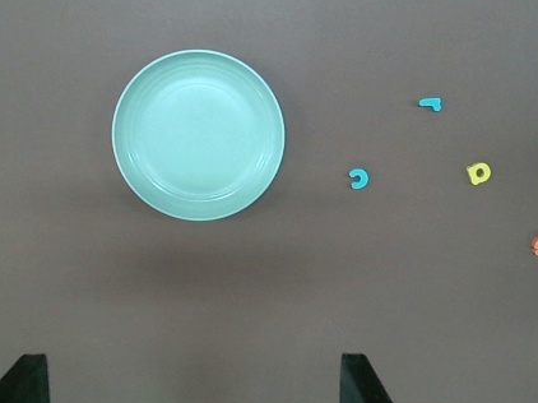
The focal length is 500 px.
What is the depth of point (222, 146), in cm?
58.9
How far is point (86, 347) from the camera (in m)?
0.652
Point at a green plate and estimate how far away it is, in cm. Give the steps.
Pixel: (199, 130)
Opposite edges: (112, 135), (283, 135)
Apparent span = 283 - 112 = 171 px
Real span ≈ 19.6 cm
Depth = focal length × real span / apparent span = 500 × 19.6 / 171 = 57.3 cm
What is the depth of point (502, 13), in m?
0.566
